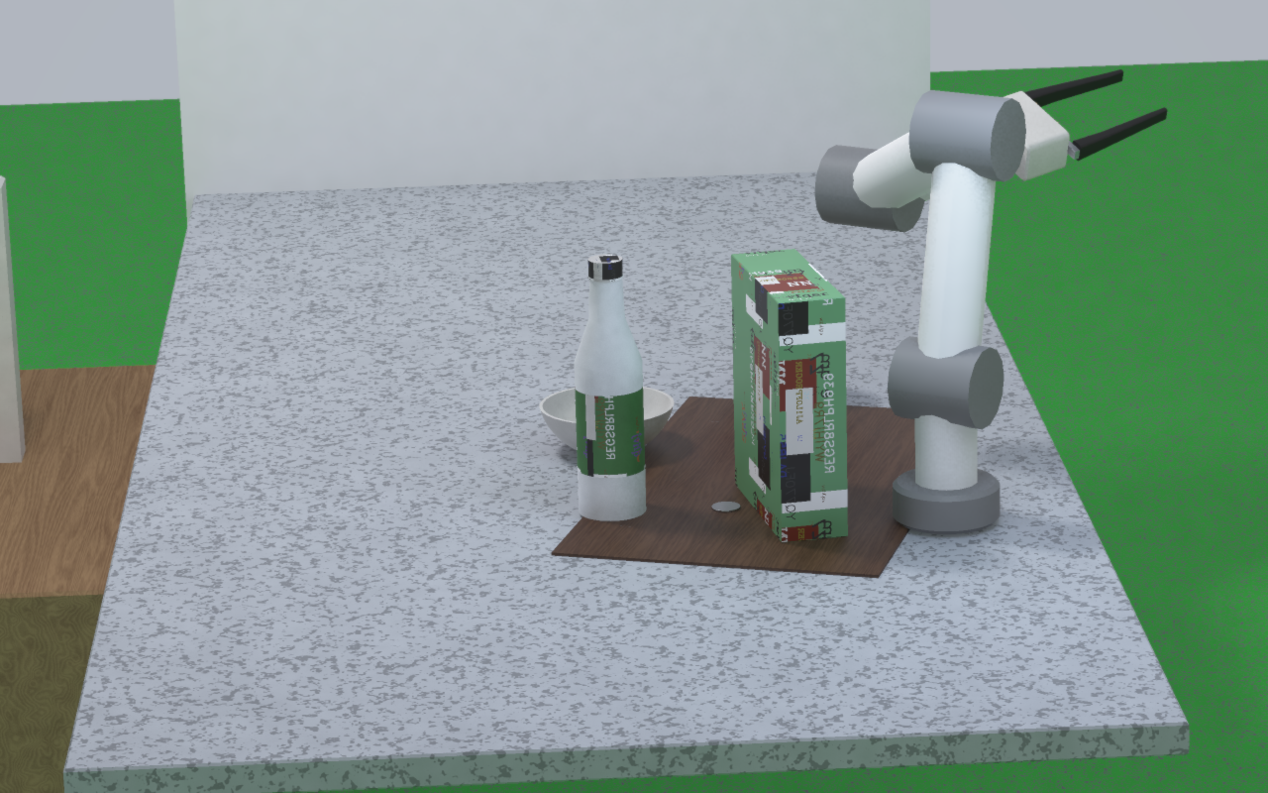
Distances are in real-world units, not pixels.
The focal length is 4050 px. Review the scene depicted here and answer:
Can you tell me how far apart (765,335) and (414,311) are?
2.700 feet

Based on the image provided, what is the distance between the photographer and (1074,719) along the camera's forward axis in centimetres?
310.2

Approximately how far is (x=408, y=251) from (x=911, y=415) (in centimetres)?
109.1

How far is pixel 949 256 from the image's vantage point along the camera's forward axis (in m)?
3.476

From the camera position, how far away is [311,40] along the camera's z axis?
4.693 meters

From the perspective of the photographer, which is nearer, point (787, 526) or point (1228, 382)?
point (787, 526)

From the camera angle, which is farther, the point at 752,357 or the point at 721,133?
the point at 721,133

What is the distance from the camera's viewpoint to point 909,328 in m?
4.131

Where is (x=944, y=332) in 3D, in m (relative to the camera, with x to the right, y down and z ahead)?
(0.267, -0.055, 3.483)

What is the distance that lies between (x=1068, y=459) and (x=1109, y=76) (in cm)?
199.5

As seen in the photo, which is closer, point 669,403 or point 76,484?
point 669,403

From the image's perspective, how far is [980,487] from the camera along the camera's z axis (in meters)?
3.521

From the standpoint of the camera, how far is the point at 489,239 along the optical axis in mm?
4512

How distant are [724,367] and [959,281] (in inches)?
22.72

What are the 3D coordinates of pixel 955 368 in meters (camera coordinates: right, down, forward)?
(0.276, -0.024, 3.476)

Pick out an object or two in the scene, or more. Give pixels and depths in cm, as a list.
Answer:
- bottle (609, 402): 353.5 cm

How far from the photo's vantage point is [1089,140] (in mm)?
3737

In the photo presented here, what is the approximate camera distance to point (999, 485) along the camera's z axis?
3.535 metres
